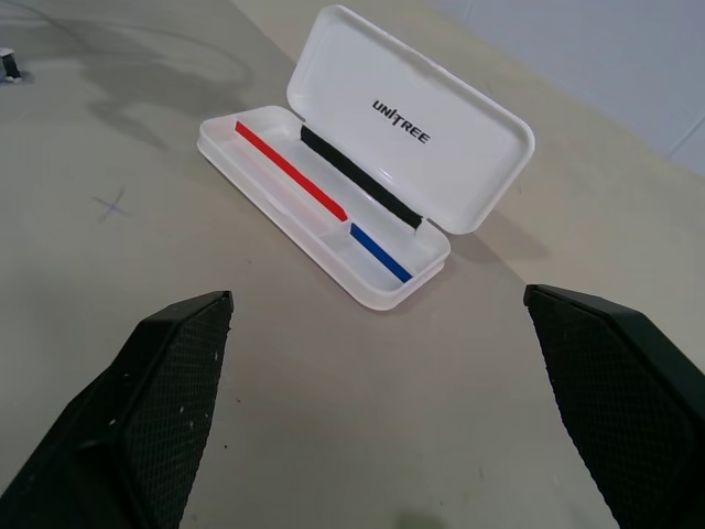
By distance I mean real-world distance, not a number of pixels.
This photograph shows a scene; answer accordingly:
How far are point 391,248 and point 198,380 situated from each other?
0.742 feet

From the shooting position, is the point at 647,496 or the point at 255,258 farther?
the point at 255,258

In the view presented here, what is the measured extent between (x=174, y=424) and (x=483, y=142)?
0.246 metres

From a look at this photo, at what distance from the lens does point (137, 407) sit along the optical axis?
2.35 inches

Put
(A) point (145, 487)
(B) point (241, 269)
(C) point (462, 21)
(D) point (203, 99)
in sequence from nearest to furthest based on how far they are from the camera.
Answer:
(A) point (145, 487)
(B) point (241, 269)
(D) point (203, 99)
(C) point (462, 21)

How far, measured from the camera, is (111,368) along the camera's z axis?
65 millimetres

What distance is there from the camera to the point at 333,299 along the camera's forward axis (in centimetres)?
26.4

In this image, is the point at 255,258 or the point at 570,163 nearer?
the point at 255,258

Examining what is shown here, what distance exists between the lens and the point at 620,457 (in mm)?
68

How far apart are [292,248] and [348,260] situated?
38 millimetres

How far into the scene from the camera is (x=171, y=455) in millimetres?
68

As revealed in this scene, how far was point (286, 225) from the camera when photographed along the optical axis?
28.0 centimetres

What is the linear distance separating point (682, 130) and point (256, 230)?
0.587 meters

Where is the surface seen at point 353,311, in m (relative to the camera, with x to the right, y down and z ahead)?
(0.004, 0.029, 0.262)

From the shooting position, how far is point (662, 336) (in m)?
0.069

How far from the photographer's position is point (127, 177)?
0.937 ft

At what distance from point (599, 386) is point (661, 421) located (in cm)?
1.3

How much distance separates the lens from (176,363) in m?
0.072

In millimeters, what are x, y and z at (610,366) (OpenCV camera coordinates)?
(44, 17, 71)

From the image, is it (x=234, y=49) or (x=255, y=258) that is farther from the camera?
(x=234, y=49)

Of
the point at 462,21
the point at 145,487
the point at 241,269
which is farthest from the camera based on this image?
the point at 462,21

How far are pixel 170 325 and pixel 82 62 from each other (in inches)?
15.43

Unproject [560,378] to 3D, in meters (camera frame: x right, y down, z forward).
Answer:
(0.043, 0.023, 0.087)
